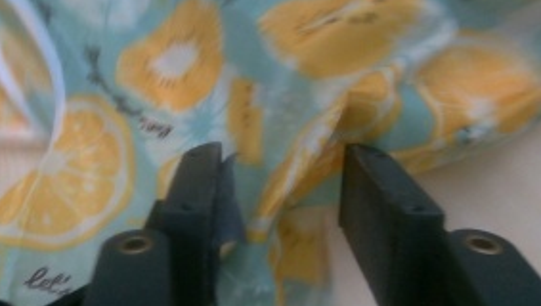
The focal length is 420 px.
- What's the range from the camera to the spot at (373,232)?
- 3.4 inches.
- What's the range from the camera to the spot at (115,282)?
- 2.3 inches.
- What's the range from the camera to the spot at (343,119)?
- 4.9 inches.
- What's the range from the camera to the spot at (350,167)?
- 4.1 inches.
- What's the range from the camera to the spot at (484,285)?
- 2.5 inches.
